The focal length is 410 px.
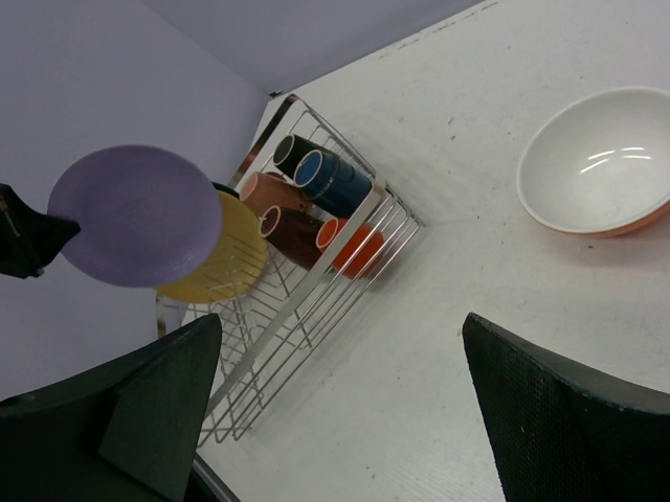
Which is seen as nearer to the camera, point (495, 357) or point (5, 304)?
point (495, 357)

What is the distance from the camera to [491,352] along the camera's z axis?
11.9cm

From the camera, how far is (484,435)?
1.082 ft

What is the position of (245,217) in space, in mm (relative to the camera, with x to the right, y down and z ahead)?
(-144, -60, 608)

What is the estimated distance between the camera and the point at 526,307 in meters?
0.34

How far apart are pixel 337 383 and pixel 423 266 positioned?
0.17 meters

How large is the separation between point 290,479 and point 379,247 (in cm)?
28.2

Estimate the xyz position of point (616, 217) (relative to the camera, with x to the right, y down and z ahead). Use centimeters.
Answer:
(20.7, -3.1, 30.9)

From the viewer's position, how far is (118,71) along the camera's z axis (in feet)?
2.57

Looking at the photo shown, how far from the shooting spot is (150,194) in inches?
20.16

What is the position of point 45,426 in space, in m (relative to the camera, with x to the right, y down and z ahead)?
(-0.046, 0.026, 0.063)

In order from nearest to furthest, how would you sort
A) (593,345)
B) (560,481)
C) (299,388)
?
(560,481), (593,345), (299,388)

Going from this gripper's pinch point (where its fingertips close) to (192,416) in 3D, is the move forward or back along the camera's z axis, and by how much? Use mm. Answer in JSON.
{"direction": "back", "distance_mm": 31}

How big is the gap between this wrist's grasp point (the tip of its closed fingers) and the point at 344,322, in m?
0.35

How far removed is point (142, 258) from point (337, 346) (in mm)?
284

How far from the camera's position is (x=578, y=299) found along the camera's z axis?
0.32 metres

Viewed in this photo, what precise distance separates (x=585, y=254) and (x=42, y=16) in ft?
2.99

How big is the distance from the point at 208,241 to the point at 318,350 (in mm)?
204

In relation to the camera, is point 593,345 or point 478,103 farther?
point 478,103

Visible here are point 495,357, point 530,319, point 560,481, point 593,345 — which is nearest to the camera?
point 560,481

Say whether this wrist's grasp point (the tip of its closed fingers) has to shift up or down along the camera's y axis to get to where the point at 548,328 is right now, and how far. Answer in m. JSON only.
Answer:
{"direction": "down", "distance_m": 0.039}

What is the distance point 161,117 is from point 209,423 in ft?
1.99

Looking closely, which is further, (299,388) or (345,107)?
(345,107)

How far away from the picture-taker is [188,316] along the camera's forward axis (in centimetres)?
84.2

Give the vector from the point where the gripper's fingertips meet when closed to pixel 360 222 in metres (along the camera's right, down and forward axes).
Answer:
(0.017, -0.050, 0.227)

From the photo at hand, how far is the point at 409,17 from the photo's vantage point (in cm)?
62.6

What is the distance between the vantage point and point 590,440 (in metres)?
0.07
